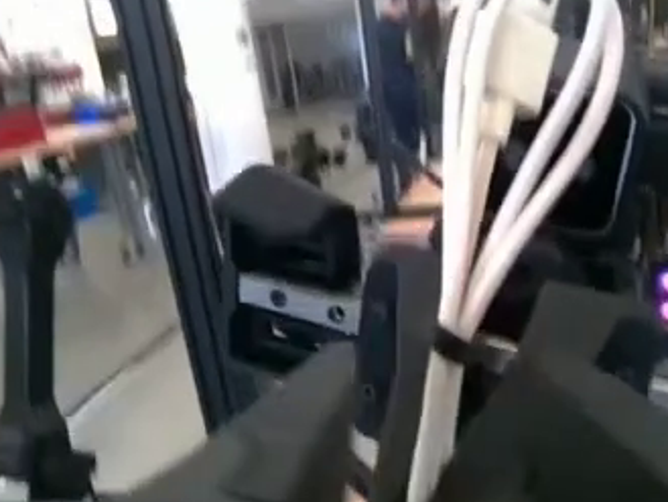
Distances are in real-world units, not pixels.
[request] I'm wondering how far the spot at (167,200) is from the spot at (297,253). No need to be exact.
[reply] about 15 in
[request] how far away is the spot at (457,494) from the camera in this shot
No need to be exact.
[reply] about 5 in
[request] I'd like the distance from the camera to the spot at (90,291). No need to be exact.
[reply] about 180 in
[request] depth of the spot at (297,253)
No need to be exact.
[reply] about 8 in
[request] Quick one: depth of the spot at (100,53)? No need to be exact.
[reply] about 183 in
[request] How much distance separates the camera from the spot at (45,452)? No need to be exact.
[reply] about 29 in
